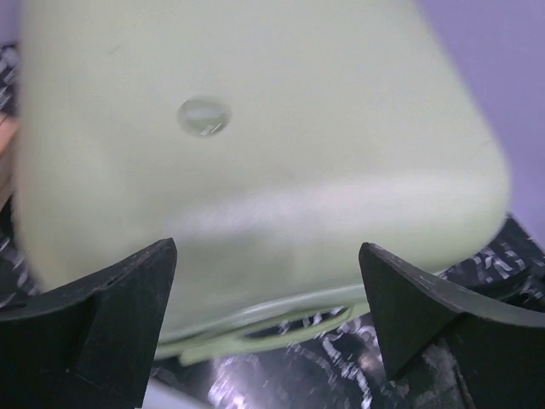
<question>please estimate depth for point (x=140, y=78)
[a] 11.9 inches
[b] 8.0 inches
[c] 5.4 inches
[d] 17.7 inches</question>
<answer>[b] 8.0 inches</answer>
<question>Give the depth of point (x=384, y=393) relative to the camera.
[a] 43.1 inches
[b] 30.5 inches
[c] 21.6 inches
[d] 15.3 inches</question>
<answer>[d] 15.3 inches</answer>
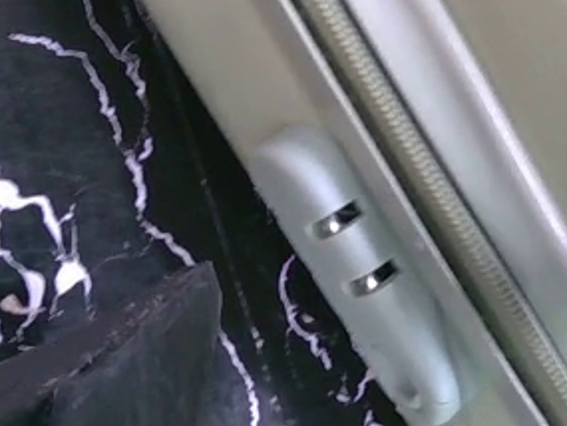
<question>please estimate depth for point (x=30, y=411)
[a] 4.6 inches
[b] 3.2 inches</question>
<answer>[b] 3.2 inches</answer>
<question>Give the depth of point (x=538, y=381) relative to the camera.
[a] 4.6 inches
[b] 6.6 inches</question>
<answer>[b] 6.6 inches</answer>
